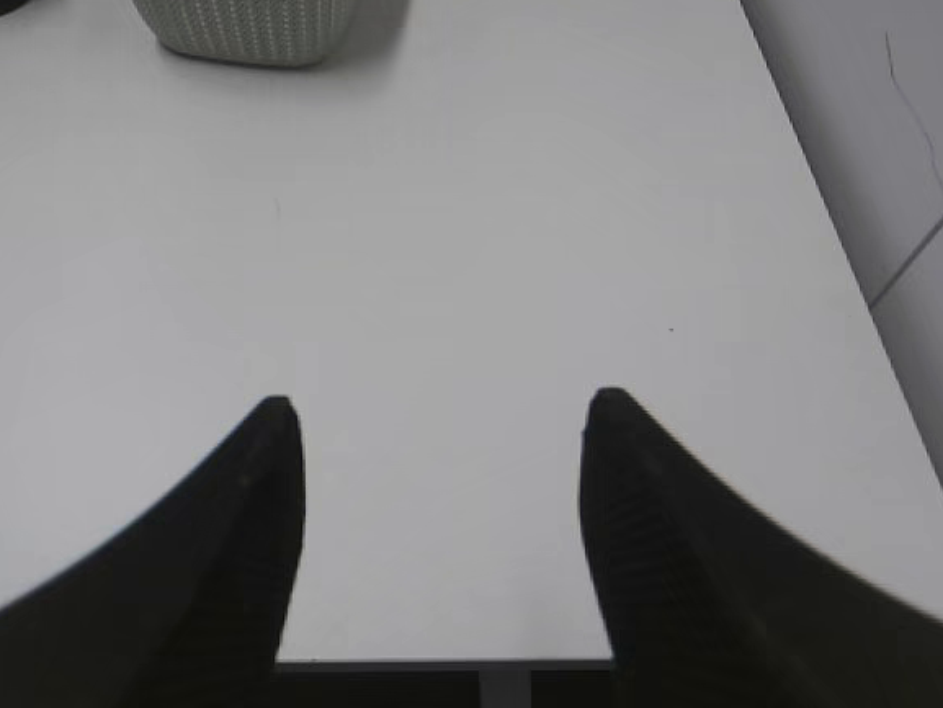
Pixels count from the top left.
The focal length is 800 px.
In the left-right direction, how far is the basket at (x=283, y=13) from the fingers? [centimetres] 9.0 cm to the left.
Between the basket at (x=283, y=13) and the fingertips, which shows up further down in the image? The fingertips.
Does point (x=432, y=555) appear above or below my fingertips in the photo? Below.
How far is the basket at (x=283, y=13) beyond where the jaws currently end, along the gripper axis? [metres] ~0.404 m.
